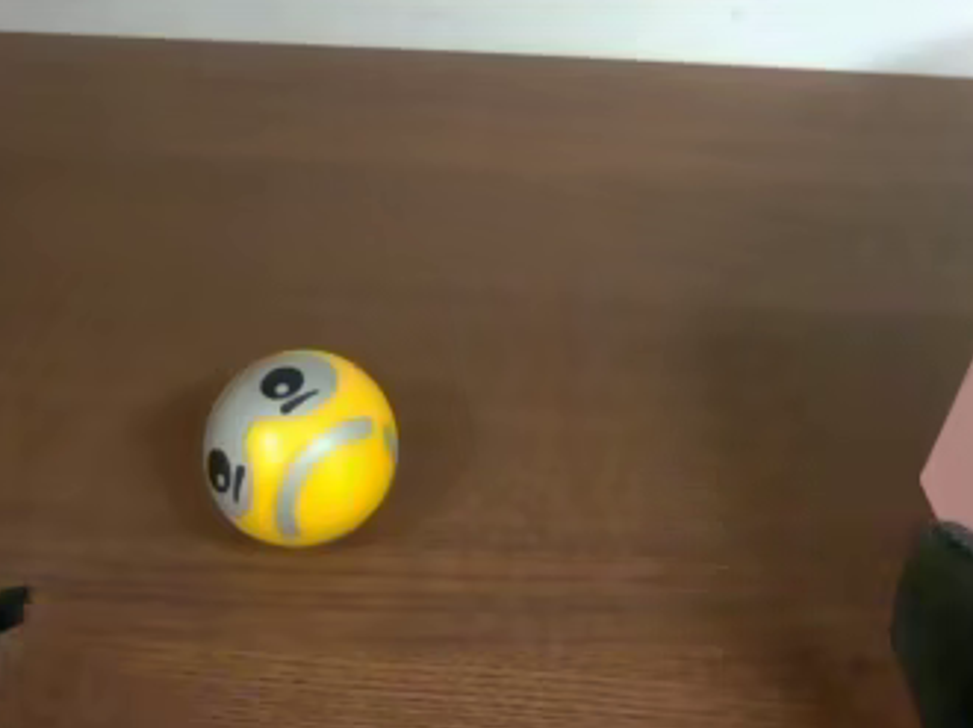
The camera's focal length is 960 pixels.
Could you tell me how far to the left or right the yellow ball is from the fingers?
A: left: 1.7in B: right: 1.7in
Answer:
A
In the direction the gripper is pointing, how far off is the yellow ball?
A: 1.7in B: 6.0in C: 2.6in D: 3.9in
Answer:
B
